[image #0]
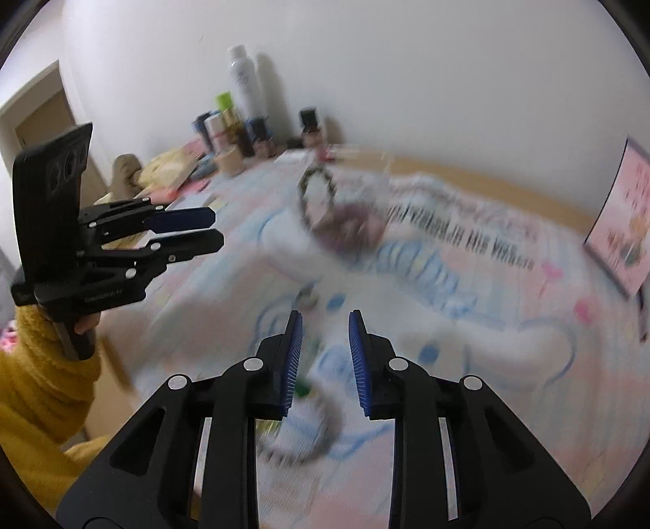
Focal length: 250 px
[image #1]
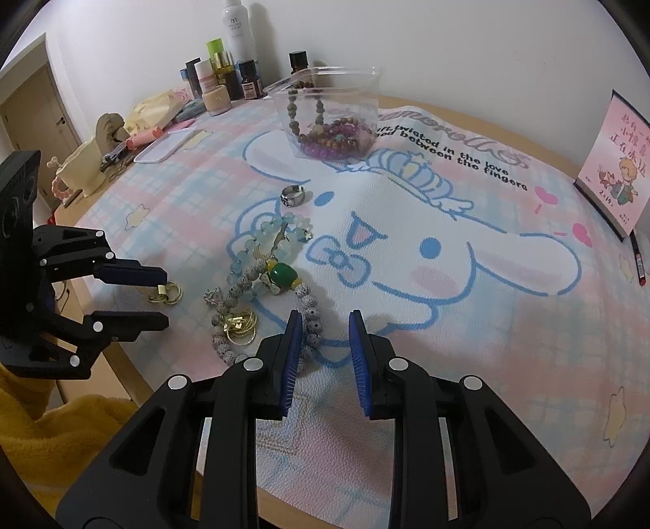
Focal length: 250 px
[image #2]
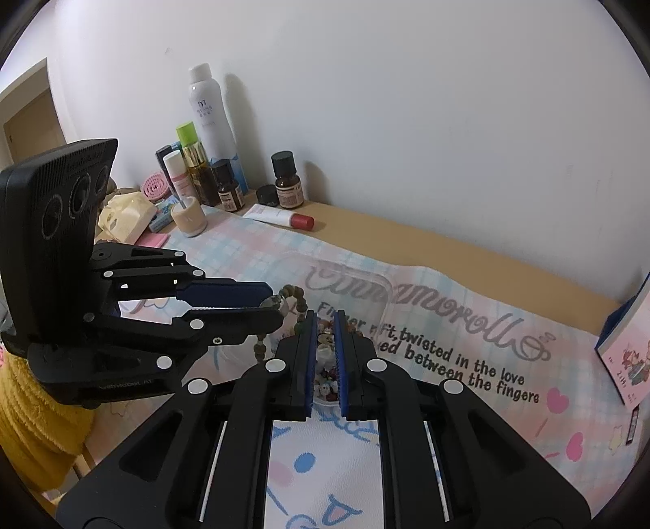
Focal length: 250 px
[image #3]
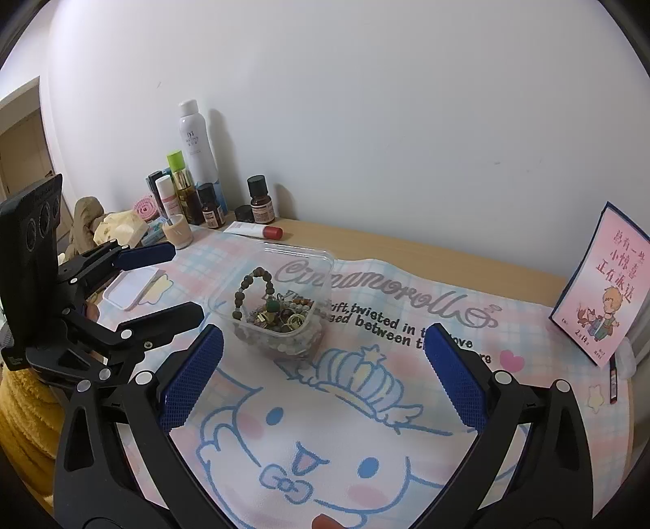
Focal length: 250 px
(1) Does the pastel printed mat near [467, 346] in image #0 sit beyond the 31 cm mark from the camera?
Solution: no
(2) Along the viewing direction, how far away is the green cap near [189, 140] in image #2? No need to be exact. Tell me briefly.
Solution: Maybe 34 cm.
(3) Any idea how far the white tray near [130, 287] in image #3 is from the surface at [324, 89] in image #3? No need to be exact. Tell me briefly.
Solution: That's roughly 42 cm.
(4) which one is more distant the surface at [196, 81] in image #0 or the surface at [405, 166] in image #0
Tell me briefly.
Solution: The surface at [196, 81] in image #0 is more distant.
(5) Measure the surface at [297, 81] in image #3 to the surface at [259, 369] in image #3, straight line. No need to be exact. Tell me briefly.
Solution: Around 37 cm, point to point.
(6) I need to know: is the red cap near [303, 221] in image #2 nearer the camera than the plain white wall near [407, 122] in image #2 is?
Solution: no
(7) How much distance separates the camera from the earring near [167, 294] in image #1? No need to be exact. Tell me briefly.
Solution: 15 cm or so.
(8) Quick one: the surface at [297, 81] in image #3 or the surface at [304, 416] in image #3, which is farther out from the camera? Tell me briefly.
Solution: The surface at [297, 81] in image #3 is the more distant one.
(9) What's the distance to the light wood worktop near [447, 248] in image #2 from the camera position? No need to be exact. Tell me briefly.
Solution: The depth is 28 cm.
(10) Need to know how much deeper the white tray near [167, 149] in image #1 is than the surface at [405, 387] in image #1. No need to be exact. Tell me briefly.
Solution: Looks like 24 cm.
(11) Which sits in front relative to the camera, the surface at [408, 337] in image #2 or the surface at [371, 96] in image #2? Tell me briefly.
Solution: It looks like the surface at [408, 337] in image #2 is nearer.
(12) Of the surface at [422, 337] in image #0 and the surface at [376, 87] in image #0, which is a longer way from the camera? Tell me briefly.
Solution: The surface at [376, 87] in image #0 is further.
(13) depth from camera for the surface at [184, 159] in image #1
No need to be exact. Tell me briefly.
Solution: Its depth is about 27 cm.
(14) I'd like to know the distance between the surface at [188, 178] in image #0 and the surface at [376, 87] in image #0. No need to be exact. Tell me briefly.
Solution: ~40 cm
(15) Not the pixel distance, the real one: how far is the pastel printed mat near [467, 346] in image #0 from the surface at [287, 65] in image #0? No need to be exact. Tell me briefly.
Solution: My estimate is 50 cm.
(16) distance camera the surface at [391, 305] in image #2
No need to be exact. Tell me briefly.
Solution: It's about 22 cm away.
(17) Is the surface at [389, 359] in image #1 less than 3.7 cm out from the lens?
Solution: no
